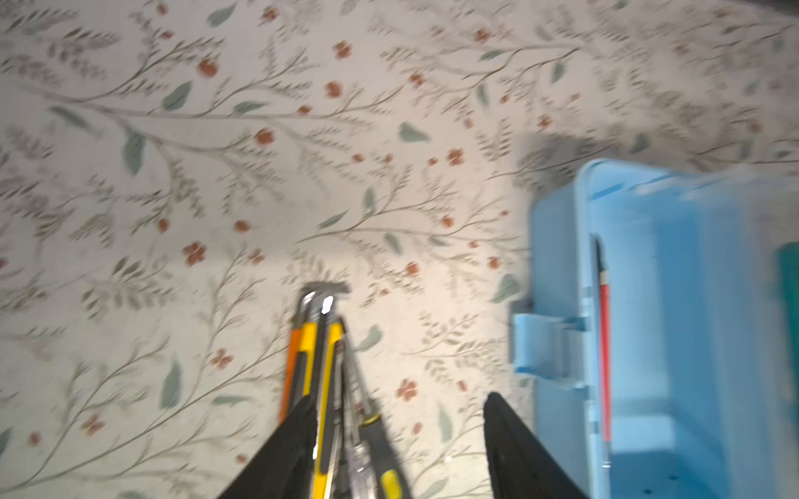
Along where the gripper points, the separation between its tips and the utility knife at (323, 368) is 9 centimeters.
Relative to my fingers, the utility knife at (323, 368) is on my left.
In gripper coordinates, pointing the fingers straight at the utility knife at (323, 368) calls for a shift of 6 centimeters to the left and 8 centimeters down.
